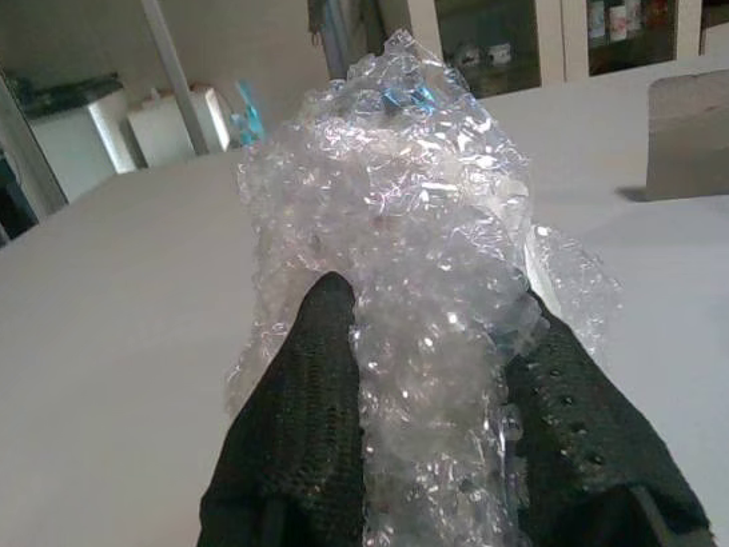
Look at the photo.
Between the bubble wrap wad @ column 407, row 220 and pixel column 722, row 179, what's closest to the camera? The bubble wrap wad @ column 407, row 220.
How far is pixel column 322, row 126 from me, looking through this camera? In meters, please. 0.111 m.
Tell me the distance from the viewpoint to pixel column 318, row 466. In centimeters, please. 6.1 cm.
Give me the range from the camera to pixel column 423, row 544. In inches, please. 2.8 in.
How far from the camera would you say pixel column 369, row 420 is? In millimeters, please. 74 mm.
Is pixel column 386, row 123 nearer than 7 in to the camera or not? Yes.
